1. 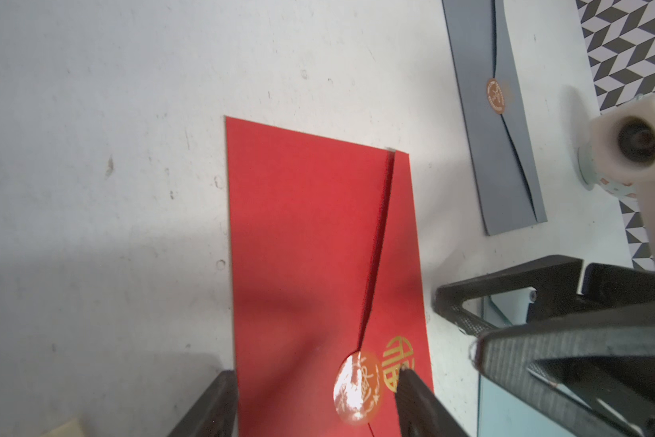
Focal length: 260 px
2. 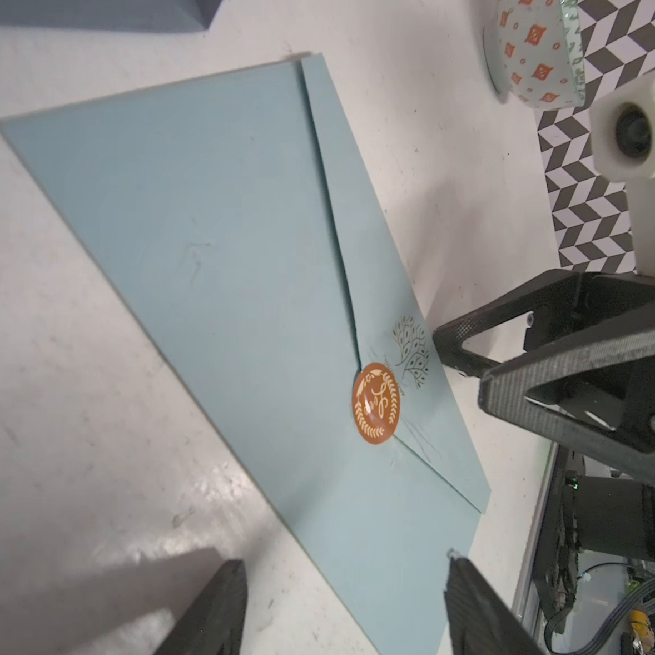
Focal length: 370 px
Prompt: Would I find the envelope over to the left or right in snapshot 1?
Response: right

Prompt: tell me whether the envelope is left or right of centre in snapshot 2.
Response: left

